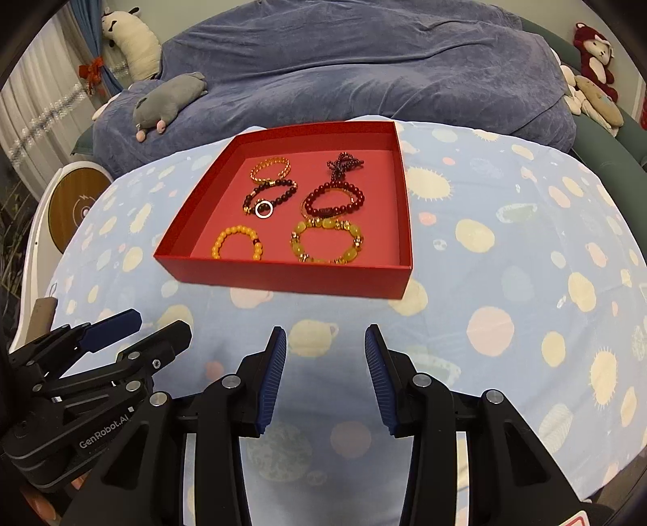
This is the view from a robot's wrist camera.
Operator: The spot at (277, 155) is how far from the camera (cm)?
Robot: 35.9 centimeters
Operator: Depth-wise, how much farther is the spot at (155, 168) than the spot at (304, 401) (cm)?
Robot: 28.1 centimeters
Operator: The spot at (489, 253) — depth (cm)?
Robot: 21.5 centimeters
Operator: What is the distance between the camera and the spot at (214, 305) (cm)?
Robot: 23.0 centimeters
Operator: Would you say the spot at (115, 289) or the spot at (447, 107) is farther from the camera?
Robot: the spot at (447, 107)
